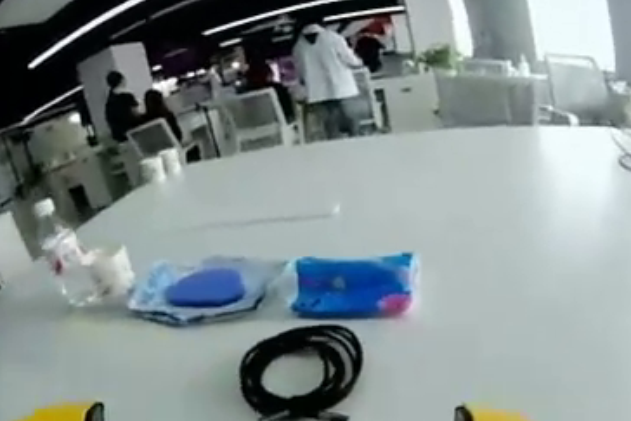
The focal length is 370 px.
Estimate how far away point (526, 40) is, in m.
2.996
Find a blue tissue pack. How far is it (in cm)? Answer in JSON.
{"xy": [370, 286], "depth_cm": 39.5}
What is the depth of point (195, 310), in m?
0.445
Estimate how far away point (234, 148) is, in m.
3.018
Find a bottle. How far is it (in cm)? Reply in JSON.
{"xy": [58, 241], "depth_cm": 48.1}
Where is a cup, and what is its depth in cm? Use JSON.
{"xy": [149, 165], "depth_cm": 117.0}
